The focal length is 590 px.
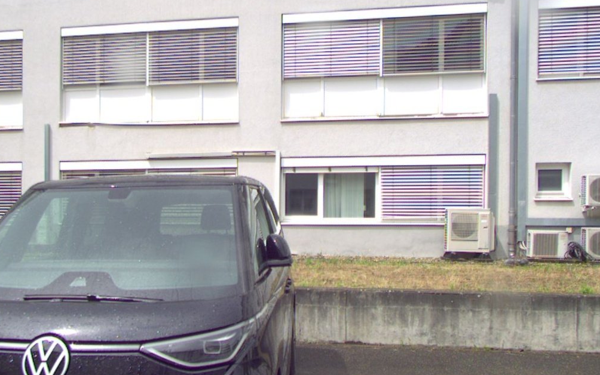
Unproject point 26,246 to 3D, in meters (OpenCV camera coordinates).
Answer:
(-1.77, 0.36, 3.62)

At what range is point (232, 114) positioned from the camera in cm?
1352

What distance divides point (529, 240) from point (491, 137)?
219 centimetres

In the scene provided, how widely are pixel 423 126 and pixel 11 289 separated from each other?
11.3m

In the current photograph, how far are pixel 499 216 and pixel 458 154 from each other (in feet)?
4.91

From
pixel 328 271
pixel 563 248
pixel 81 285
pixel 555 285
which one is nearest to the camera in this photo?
pixel 81 285

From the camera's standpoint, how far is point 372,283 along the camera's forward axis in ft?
26.6

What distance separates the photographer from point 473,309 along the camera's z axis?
25.0 ft

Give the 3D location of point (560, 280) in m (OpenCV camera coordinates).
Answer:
(3.49, 1.25, 8.70)

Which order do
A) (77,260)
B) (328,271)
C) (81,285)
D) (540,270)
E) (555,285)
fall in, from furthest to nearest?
(540,270), (328,271), (555,285), (77,260), (81,285)

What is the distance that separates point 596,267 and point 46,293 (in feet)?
34.2

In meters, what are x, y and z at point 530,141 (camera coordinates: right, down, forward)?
(4.63, -0.87, 13.18)

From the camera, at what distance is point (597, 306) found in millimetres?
7581

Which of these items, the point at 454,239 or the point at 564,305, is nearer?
the point at 564,305

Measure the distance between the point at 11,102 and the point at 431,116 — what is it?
9.76m

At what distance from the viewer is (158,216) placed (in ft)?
18.3

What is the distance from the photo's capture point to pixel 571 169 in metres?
13.3

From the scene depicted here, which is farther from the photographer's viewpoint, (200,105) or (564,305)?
(200,105)

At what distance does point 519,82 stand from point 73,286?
12003mm

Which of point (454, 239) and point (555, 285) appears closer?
point (555, 285)

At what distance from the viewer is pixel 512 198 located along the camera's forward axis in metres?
13.1

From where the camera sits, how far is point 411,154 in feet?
43.5

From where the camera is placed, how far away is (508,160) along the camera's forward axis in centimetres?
1315
